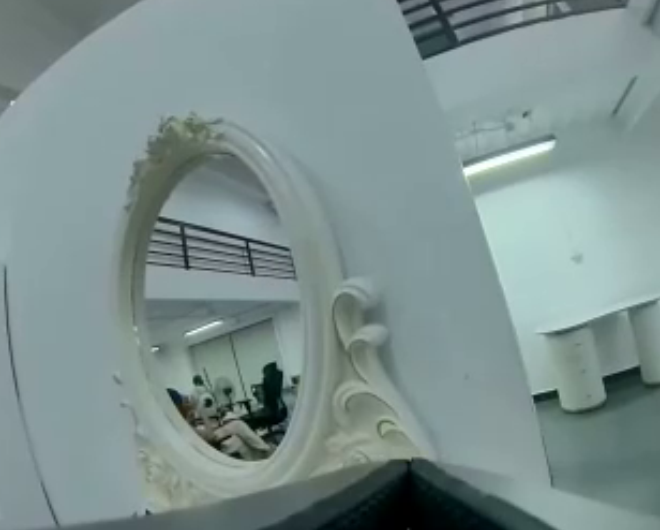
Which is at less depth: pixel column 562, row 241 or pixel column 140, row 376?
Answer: Pixel column 140, row 376
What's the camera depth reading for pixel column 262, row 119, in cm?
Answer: Approx. 54.9 centimeters
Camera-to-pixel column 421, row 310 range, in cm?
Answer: Approx. 40.5 centimeters
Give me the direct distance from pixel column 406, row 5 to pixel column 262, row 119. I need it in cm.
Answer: Approx. 229.3 centimeters
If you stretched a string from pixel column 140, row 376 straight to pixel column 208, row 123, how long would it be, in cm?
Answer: Approx. 51.1 centimeters
